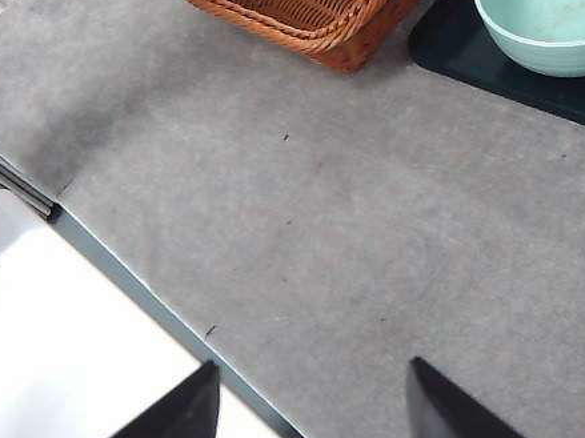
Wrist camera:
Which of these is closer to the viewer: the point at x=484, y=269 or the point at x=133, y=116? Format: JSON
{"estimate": "point at x=484, y=269"}
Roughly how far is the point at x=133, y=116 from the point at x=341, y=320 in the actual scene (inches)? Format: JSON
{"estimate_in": 11.5}
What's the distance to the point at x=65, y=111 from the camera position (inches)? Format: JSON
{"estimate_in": 23.2}
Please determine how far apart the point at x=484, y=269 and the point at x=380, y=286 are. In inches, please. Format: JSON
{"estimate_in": 2.4}
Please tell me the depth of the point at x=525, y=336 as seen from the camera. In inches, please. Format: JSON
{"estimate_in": 12.5}
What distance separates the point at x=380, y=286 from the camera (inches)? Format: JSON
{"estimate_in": 14.3}
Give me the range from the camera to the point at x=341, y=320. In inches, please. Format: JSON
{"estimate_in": 14.3}
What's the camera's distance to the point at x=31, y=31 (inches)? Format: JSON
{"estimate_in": 27.3}
